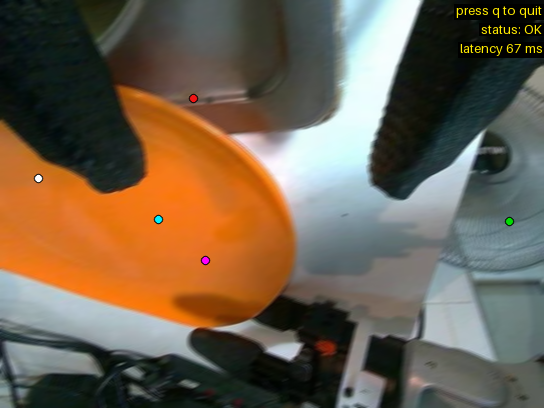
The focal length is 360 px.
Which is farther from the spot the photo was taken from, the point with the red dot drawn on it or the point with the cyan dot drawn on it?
point with the cyan dot drawn on it
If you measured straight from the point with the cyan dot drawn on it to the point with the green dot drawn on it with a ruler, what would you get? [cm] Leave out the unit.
69.9
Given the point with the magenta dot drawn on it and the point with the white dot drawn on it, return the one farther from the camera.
point with the magenta dot drawn on it
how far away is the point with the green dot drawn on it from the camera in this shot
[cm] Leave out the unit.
66.8
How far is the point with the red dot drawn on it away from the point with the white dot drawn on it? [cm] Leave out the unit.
10.2
